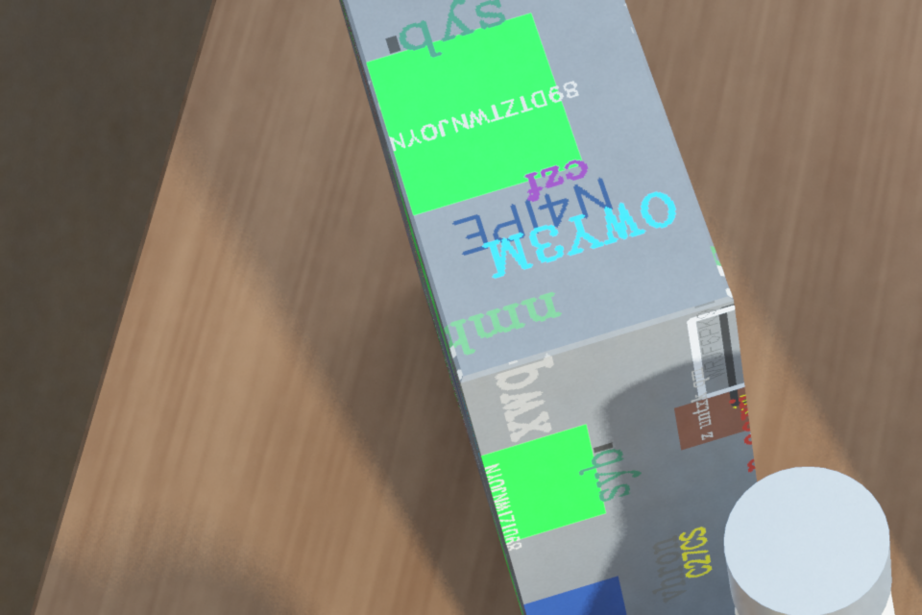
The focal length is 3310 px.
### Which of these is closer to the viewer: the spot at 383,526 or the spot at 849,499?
The spot at 849,499

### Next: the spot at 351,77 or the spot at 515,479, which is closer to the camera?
The spot at 515,479

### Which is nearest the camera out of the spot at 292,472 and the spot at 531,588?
The spot at 531,588

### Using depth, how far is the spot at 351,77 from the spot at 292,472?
5.0 in

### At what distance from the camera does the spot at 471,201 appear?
25.5 in

